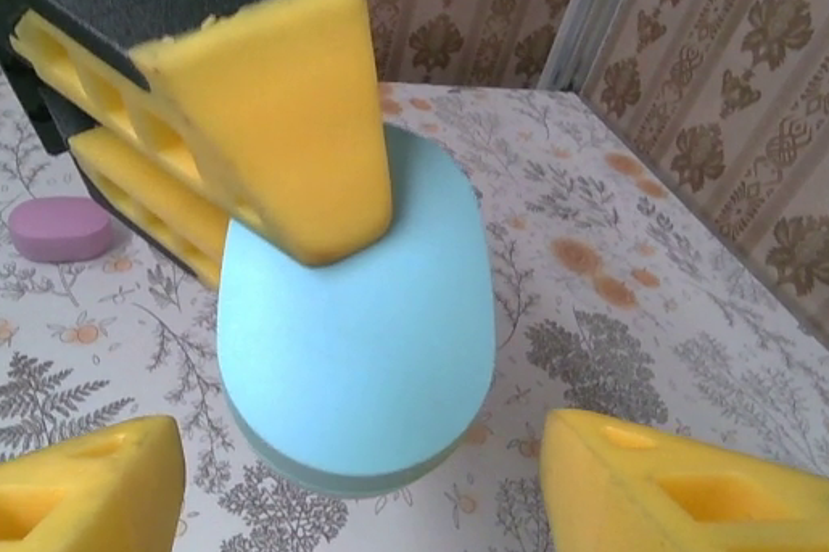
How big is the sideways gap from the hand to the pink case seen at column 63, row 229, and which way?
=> About 17.8 cm to the left, I think.
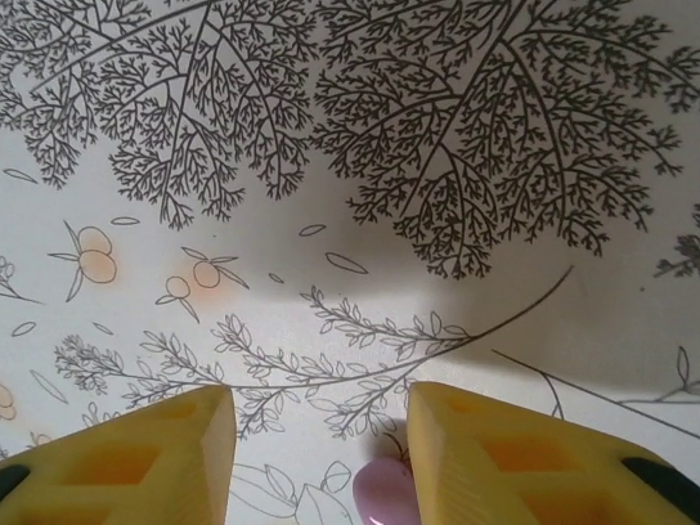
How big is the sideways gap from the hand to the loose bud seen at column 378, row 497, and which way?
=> About 1.2 cm to the right, I think.
